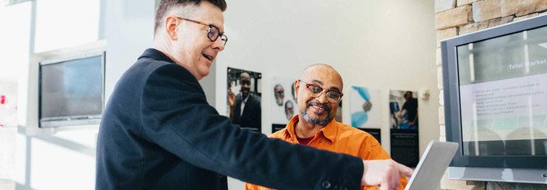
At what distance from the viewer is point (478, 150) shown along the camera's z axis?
2.66m

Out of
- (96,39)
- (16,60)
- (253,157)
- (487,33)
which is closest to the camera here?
(253,157)

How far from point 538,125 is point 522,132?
0.08m

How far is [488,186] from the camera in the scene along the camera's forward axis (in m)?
2.67

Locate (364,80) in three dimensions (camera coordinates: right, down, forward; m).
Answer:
(1.03, -0.16, 5.83)

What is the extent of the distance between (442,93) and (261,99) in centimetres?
208

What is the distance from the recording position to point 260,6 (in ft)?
15.7

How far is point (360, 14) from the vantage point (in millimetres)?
5906

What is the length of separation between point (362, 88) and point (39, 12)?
3451mm

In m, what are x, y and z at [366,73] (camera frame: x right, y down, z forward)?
(1.05, -0.25, 5.86)

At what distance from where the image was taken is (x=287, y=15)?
5059 millimetres

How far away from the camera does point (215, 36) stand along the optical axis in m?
1.57

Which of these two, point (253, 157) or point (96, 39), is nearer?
point (253, 157)

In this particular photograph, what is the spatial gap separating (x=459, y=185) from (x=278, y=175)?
1962 millimetres

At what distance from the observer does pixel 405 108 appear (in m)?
6.29

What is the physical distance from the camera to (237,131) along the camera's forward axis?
120cm

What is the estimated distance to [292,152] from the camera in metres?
1.19

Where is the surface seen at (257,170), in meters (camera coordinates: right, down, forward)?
(-0.04, 0.17, 1.17)

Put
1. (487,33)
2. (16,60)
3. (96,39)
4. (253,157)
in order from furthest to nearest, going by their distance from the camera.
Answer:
1. (16,60)
2. (96,39)
3. (487,33)
4. (253,157)

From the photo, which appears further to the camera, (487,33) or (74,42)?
(74,42)

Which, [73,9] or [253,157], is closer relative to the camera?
[253,157]

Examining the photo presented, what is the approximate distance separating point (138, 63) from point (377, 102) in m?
4.87

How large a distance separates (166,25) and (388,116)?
486cm
